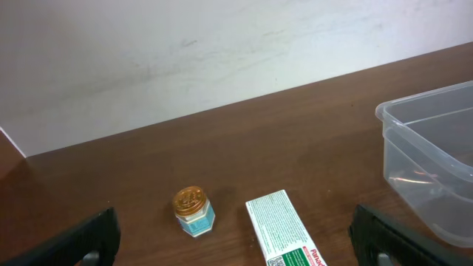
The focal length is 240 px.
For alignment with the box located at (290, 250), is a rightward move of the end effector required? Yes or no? Yes
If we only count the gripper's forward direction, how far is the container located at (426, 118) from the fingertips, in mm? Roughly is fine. Approximately 190 mm
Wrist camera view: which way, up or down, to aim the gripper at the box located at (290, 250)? Down
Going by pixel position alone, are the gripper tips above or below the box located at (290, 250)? Above
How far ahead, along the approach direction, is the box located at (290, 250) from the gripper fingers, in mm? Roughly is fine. Approximately 81 mm
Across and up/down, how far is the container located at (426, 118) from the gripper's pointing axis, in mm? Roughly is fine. Right 224 mm and down 36 mm
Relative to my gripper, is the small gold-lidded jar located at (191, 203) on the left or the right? Left
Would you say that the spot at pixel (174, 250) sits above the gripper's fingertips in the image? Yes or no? No
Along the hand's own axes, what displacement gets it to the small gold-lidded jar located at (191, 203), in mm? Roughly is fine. Left 53 mm, down 125 mm and forward 145 mm
